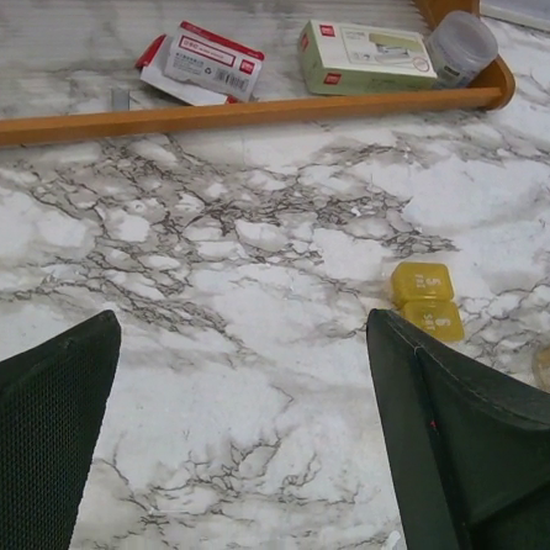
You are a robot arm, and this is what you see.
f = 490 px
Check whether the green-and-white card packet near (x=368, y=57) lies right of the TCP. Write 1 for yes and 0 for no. 1
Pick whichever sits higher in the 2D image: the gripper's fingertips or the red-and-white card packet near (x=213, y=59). the red-and-white card packet near (x=213, y=59)
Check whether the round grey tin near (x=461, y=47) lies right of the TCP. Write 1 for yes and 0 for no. 1
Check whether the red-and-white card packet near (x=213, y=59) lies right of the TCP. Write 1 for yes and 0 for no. 0
